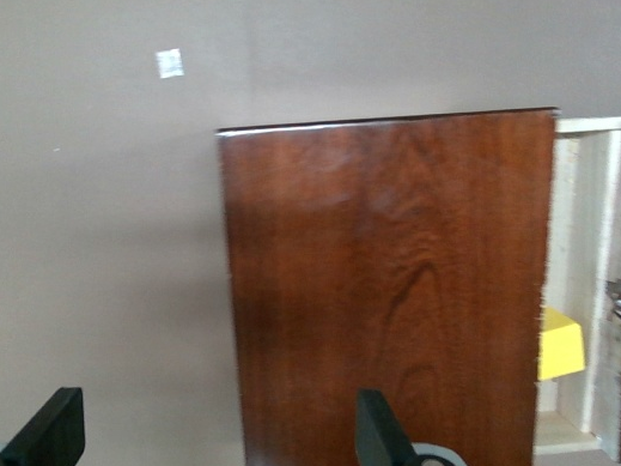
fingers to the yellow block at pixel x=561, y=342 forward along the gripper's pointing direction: 26 cm
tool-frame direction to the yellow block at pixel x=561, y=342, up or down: down
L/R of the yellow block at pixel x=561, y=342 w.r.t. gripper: right
